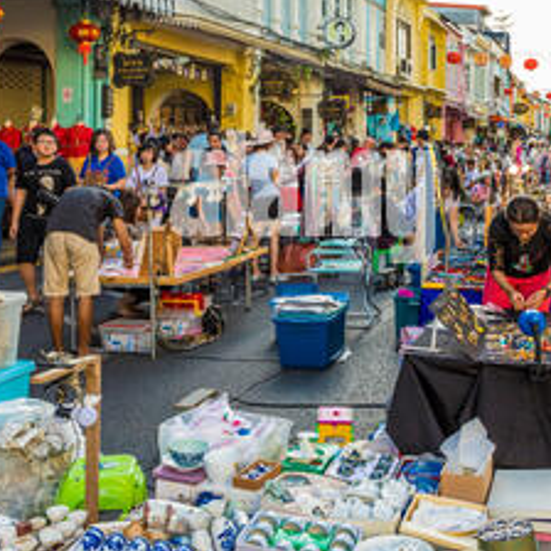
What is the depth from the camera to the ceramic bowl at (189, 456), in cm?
438.7
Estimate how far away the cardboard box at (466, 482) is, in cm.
398.8
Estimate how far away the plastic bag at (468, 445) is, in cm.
418.4
